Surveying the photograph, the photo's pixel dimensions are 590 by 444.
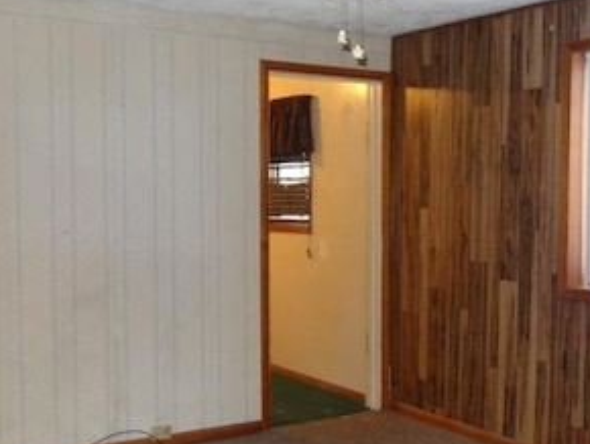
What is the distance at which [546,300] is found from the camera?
14.4 feet

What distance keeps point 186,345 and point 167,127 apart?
122 centimetres

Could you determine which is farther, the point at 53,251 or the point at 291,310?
the point at 291,310

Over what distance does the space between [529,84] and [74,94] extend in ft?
7.72

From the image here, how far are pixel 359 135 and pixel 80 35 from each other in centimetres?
192

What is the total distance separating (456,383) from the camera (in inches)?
198

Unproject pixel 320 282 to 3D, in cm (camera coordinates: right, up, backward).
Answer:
(19, -44, -640)

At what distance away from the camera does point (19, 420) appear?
4.63 m

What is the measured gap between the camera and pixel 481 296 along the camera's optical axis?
15.9 feet

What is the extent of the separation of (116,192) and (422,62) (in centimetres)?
195

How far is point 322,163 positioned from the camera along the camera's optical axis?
6292 mm

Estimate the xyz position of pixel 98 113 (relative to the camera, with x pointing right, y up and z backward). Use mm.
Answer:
(-1005, 561, -4784)

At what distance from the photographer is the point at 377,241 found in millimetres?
5627

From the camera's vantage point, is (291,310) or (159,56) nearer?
(159,56)

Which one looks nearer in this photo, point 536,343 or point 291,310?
point 536,343

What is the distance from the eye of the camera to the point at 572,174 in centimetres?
424

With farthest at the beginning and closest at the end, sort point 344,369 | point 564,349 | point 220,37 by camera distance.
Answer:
point 344,369 > point 220,37 > point 564,349

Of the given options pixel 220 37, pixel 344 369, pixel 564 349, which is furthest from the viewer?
pixel 344 369

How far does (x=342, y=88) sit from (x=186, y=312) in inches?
77.1

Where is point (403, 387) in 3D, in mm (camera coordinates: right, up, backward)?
(695, -1060, -5486)

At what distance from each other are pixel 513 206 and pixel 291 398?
7.67ft

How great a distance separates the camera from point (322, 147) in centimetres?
629

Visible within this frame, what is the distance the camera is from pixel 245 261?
519 centimetres
